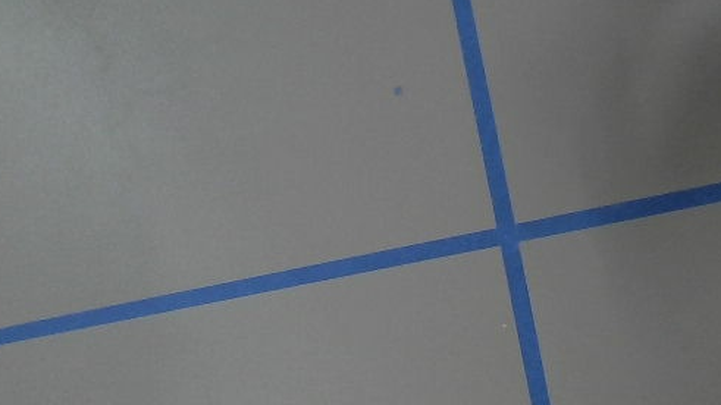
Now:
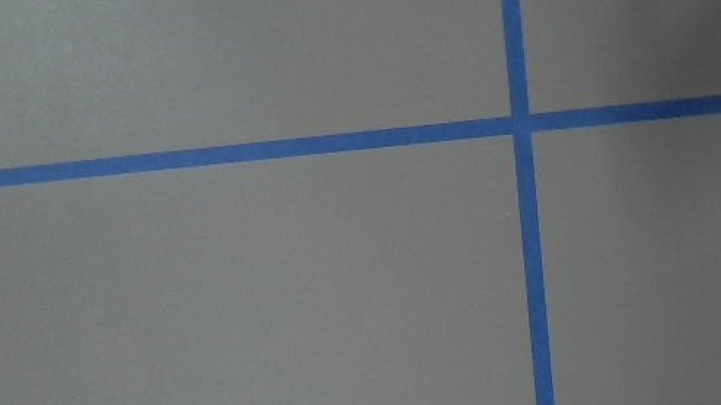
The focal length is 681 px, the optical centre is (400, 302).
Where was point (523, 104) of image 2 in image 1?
[508, 215]
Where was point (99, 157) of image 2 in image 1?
[103, 306]
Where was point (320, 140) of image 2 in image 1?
[311, 269]
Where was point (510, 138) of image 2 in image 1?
[498, 250]
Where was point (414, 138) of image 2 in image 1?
[402, 259]
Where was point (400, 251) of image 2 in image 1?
[399, 372]
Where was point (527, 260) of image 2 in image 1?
[529, 371]
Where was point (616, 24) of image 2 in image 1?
[594, 124]
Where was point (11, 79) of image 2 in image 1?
[16, 239]
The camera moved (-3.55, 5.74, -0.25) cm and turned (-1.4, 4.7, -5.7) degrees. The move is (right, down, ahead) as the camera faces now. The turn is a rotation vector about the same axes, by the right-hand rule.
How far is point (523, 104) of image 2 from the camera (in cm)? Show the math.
Same point in image 1: (508, 215)
Lens distortion: small
Corrected for the turn = (508, 215) rotated by (1.4, -4.7, 5.7) degrees = (461, 207)
Shift in y = 207 - 104 = 103 px
Pixels from centre = 207 - 302 = -95 px
Depth = (focal length * move down - pixels from centre * move ahead) / shift = (681 * 5.74 - (-95) * (-0.25)) / 103 = (3908.94 - 23.75) / 103 = 3885.19 / 103 = 37.7 cm
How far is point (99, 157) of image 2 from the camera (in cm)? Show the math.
Same point in image 1: (103, 306)
Lens distortion: small
Corrected for the turn = (103, 306) rotated by (1.4, -4.7, 5.7) degrees = (36, 256)
Shift in y = 256 - 157 = 99 px
Pixels from centre = 256 - 302 = -46 px
Depth = (focal length * move down - pixels from centre * move ahead) / shift = (681 * 5.74 - (-46) * (-0.25)) / 99 = (3908.94 - 11.5) / 99 = 3897.44 / 99 = 39.4 cm
